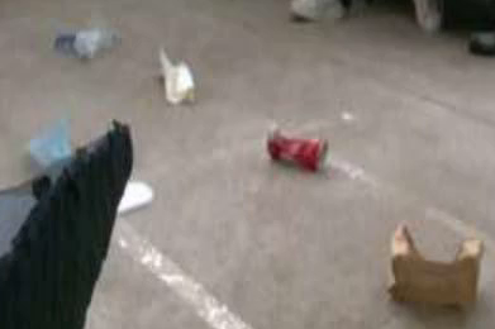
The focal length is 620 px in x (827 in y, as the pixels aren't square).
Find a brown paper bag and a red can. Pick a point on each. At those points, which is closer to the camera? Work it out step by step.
Brown paper bag: pixel (436, 270), depth ~ 95.7 cm
Red can: pixel (296, 149), depth ~ 136.7 cm
Compare the depths: 95.7 < 136.7
Answer: brown paper bag
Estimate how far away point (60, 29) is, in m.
2.109
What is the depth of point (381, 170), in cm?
143.3
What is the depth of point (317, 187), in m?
1.311
